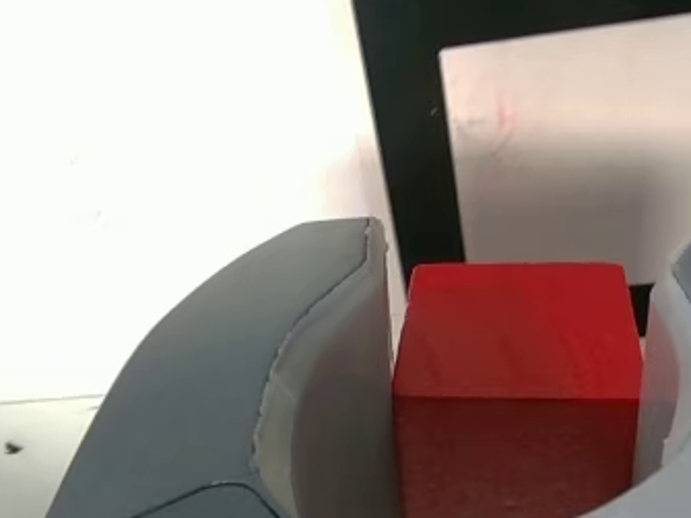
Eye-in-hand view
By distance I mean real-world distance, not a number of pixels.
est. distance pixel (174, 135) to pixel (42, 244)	5.3 cm
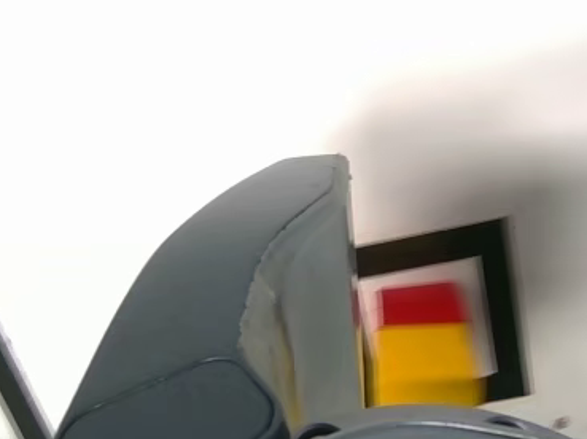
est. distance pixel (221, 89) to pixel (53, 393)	19.5 cm
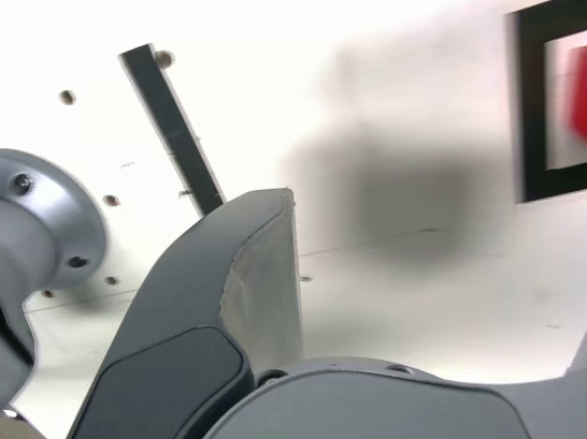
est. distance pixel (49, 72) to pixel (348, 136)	16.9 cm
